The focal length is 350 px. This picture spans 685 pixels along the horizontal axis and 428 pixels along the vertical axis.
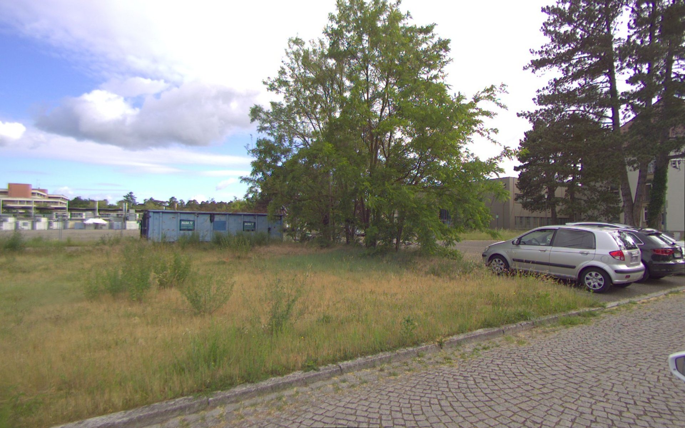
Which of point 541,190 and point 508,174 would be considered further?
point 508,174

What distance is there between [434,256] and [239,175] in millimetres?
11014

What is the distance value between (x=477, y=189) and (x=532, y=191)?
1845 inches

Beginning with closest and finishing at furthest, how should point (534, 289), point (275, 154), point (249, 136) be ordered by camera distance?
point (534, 289)
point (275, 154)
point (249, 136)

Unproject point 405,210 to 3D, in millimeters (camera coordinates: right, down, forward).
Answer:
(2202, -201, 12905)

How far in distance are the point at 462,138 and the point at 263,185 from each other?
8793 millimetres

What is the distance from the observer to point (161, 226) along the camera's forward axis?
16057 millimetres

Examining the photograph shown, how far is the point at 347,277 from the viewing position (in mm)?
8959

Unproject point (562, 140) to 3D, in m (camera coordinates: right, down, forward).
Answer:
(14.39, -4.86, 23.25)

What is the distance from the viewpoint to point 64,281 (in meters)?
7.79

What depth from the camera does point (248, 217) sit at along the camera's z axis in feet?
60.0

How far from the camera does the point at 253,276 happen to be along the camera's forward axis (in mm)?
8466

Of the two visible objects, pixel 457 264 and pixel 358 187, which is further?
pixel 358 187

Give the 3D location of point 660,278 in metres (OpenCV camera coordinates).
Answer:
(8.96, 1.68, 9.97)

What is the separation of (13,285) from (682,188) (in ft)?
199

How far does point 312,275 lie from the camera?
875 centimetres

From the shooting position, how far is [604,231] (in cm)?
821

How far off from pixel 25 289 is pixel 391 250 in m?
9.18

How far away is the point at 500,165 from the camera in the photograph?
9.28 m

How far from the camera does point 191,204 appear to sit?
60.6 feet

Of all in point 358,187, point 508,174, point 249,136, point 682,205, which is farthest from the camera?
point 508,174

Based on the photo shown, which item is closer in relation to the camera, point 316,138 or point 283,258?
point 283,258

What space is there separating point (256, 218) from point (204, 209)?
2662 millimetres
